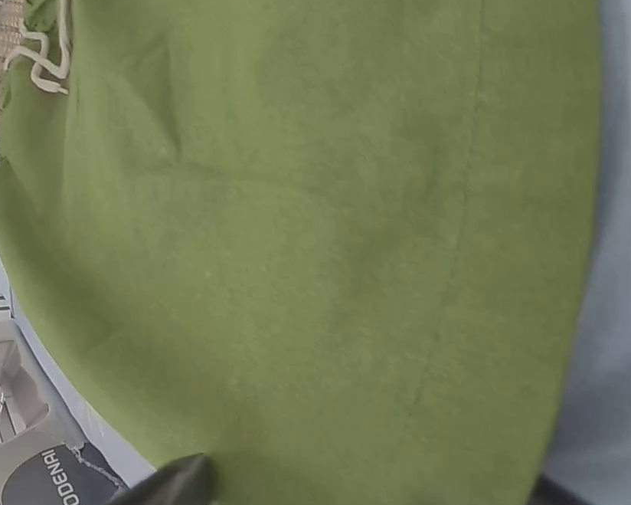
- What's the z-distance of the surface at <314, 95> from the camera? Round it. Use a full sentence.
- From the lens, the surface at <314, 95> is about 9 centimetres away.
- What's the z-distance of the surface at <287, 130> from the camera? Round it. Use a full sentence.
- From the lens, the surface at <287, 130> is about 9 centimetres away.
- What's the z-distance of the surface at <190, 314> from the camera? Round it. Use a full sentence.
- From the lens, the surface at <190, 314> is about 13 centimetres away.
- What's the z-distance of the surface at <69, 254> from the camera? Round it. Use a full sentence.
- From the lens, the surface at <69, 254> is about 19 centimetres away.
